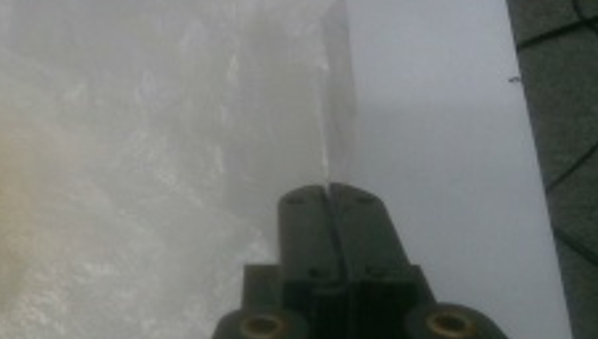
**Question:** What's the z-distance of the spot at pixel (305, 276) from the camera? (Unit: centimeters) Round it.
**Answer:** 8 cm.

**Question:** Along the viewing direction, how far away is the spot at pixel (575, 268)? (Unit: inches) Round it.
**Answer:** 33 in.

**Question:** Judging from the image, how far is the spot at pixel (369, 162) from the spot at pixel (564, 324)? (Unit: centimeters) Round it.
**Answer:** 7 cm.

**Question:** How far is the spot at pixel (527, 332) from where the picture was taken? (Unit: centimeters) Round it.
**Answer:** 14 cm.

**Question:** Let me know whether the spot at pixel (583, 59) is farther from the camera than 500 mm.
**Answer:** Yes.

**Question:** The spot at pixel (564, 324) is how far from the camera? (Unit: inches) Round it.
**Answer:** 6 in.

